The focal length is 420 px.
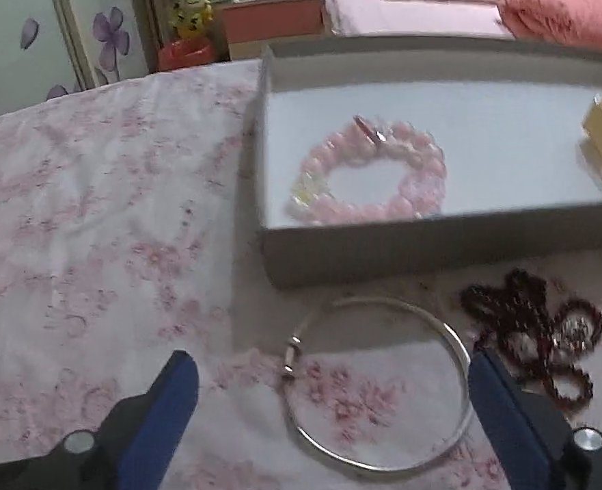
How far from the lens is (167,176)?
0.24 meters

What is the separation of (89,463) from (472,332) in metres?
0.14

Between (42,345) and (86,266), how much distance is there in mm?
49

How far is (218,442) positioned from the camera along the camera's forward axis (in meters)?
0.13

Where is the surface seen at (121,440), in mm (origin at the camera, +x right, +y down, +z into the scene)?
(-38, 40, 75)

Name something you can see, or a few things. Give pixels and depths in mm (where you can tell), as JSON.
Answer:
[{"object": "floral cloth", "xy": [16, 240], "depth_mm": 219}, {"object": "silver bangle", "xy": [376, 384]}]

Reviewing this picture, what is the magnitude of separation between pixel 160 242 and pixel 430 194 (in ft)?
0.45

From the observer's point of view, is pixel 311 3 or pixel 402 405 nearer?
pixel 402 405

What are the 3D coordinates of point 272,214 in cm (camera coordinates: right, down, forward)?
(-1.4, -1.5, 20.3)

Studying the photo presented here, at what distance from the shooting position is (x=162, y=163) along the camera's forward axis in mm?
252

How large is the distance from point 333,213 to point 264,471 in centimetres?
11.6

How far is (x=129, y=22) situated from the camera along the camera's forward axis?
162.1cm

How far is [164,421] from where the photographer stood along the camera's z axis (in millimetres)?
92

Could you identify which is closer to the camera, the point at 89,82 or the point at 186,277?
the point at 186,277

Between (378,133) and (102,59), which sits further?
(102,59)

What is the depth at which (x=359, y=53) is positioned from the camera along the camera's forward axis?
300mm

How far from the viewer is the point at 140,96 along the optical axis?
0.33 meters

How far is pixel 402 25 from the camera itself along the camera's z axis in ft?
4.09
